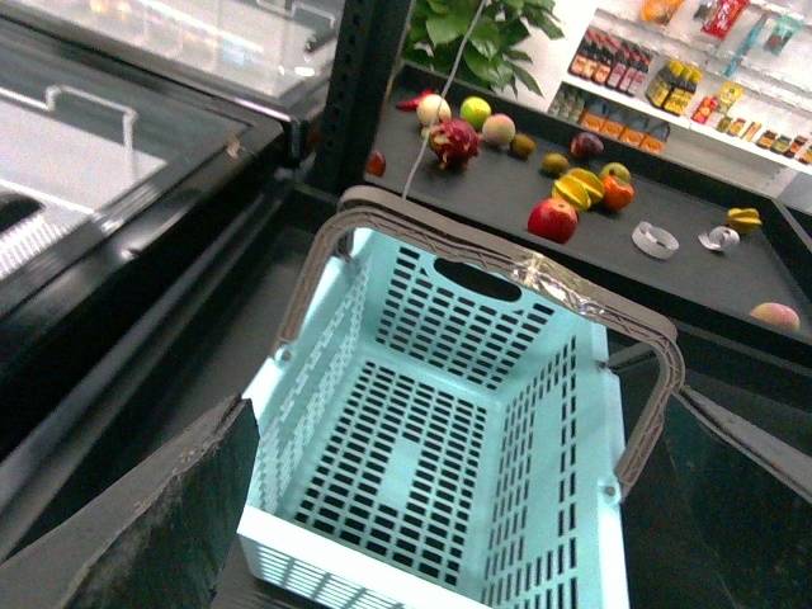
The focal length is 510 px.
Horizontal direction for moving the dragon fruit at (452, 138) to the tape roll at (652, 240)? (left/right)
Right

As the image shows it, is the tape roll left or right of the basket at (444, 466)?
Right

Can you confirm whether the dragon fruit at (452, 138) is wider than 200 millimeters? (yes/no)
No

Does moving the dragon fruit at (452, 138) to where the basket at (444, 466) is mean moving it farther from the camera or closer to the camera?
Closer

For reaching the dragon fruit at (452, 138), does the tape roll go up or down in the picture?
Up

